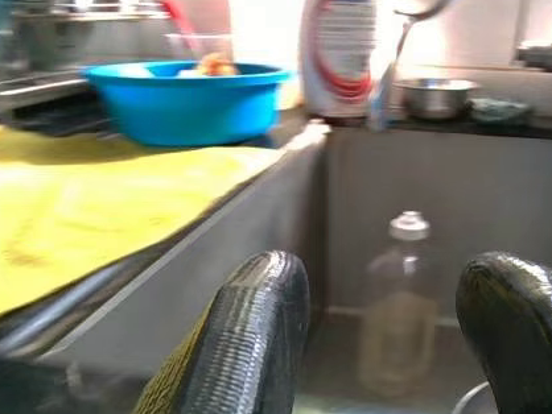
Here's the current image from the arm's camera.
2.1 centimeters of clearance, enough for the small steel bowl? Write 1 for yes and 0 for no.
0
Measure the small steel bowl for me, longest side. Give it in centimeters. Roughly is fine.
6
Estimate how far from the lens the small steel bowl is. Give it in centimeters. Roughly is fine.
53
